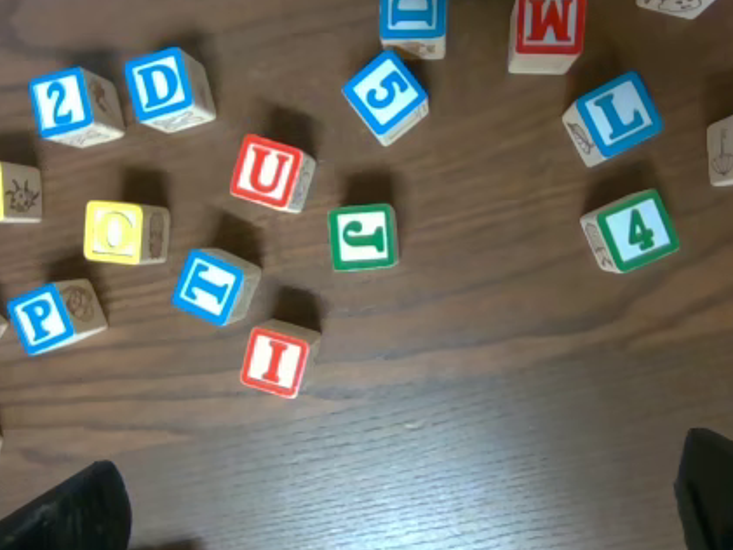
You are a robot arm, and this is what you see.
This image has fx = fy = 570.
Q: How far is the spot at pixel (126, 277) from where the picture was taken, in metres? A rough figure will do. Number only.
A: 0.32
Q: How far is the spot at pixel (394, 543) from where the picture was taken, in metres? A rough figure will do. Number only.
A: 0.31
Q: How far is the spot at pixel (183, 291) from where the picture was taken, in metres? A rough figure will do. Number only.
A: 0.28
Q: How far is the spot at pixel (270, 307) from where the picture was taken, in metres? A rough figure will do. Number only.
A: 0.31
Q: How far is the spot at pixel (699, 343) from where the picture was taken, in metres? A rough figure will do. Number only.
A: 0.28
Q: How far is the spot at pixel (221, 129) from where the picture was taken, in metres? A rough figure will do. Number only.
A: 0.31
